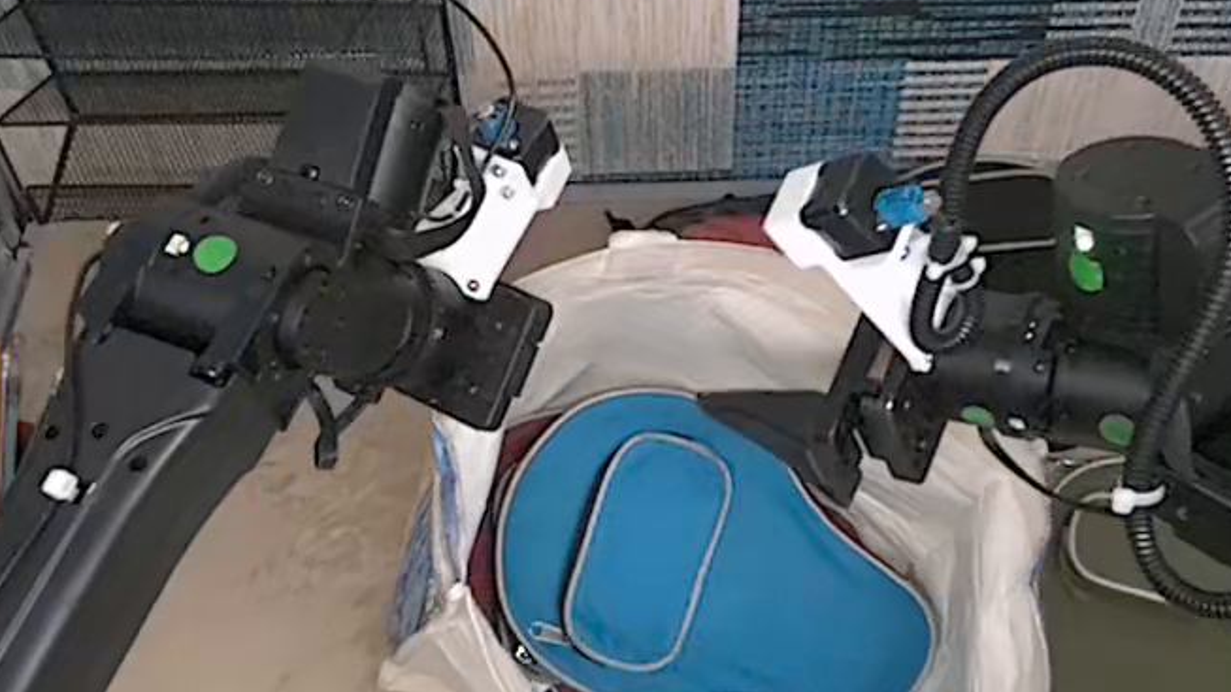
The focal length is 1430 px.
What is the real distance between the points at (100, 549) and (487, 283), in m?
0.242
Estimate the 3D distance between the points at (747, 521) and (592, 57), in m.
0.449
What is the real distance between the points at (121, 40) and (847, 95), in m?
0.590
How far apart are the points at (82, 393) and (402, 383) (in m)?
0.174
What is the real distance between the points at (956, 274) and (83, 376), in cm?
32.3
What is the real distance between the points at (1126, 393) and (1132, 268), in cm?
6.0
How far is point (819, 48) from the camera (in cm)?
116.9
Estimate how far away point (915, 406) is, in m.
0.597
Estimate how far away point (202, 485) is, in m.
0.482
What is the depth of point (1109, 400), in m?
0.550
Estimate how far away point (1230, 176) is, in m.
0.467
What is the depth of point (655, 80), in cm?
118.6
